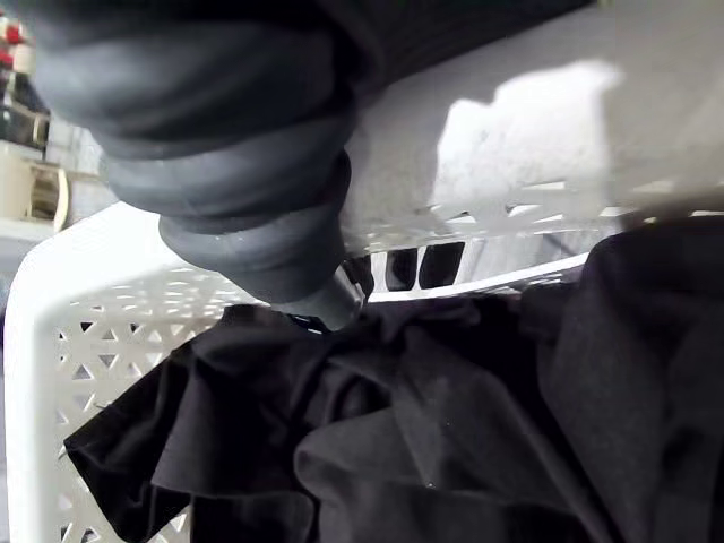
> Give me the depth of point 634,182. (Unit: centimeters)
Close to 6.2 centimeters.
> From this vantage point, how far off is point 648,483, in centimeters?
About 8.3 centimeters.
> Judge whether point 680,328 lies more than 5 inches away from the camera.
No
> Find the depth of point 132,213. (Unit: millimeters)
Depth: 94 millimeters.
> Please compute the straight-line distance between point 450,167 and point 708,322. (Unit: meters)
About 0.071 meters, straight-line.
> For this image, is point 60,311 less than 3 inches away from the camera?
No
